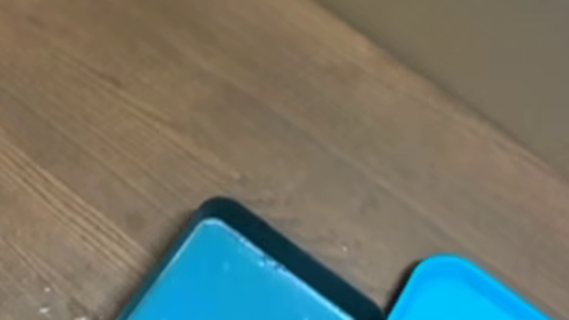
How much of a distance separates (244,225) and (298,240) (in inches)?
2.25

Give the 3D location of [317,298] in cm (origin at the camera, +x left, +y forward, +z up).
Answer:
(-2.6, 55.4, -12.2)

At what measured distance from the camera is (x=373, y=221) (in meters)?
0.621

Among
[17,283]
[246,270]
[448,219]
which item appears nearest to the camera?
[17,283]

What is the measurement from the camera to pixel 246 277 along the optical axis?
539mm

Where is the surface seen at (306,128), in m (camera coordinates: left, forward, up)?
(-0.020, 0.647, 0.033)

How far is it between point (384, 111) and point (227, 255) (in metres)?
0.258

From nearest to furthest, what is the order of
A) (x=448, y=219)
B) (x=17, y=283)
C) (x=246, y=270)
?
(x=17, y=283) → (x=246, y=270) → (x=448, y=219)

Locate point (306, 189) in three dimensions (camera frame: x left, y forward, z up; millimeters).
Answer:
(-19, 611, -29)

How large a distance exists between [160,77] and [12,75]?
0.148 metres

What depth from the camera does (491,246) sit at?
659mm

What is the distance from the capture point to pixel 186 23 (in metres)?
0.657

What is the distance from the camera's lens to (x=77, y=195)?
0.520m

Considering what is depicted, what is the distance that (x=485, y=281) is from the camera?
0.618 m

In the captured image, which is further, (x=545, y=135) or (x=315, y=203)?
(x=545, y=135)

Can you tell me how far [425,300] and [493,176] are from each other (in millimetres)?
179

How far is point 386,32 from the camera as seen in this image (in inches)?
28.73

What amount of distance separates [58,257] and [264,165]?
0.219 meters

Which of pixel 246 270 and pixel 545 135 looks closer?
pixel 246 270

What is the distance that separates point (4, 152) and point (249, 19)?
1.035 feet

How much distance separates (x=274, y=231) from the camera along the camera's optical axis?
1.798ft

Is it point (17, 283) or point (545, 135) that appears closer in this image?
point (17, 283)

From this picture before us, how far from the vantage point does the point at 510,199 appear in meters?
0.698
